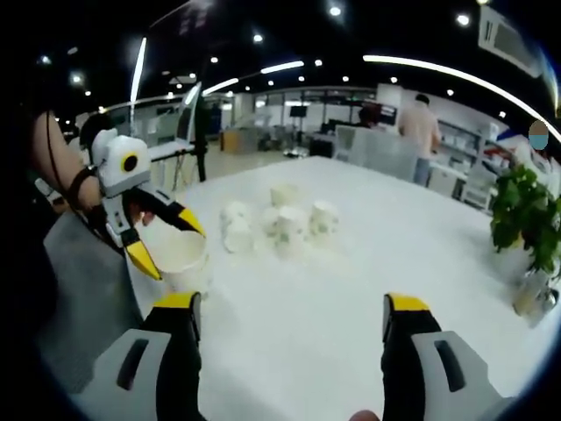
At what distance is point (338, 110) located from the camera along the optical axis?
15.659ft

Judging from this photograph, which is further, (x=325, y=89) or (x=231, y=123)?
(x=231, y=123)

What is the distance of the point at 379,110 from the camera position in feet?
7.807

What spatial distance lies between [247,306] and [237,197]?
390 millimetres

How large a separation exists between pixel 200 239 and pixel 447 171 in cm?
293.1

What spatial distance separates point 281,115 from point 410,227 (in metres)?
5.557

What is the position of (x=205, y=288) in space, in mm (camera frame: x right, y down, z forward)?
(-102, 90, 197)

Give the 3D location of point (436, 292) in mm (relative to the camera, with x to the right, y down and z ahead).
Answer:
(277, 149, 245)

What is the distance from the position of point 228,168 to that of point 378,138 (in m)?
3.309

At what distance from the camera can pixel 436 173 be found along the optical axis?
6.611 ft

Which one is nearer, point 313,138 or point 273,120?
point 313,138

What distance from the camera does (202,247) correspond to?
19.5cm

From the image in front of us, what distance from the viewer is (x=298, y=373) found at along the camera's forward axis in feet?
0.503

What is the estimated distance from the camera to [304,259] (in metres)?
0.338

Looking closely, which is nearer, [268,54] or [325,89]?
[268,54]

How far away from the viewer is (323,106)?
4.776m

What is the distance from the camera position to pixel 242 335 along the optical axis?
0.638 ft
